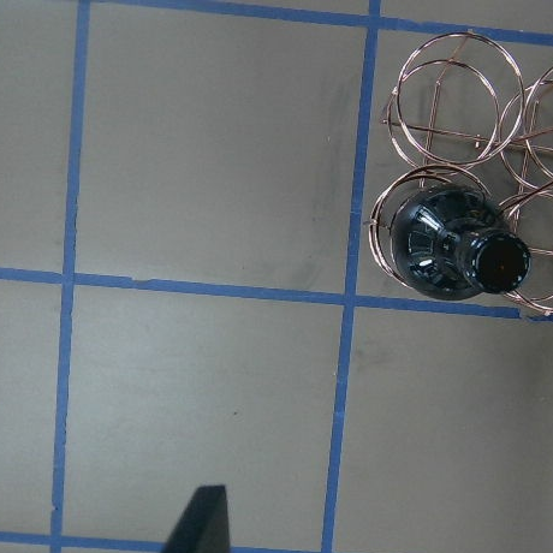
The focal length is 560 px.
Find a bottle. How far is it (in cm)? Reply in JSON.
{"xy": [458, 263], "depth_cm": 25.9}
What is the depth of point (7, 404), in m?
0.486
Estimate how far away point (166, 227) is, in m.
0.477
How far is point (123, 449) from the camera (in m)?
0.494
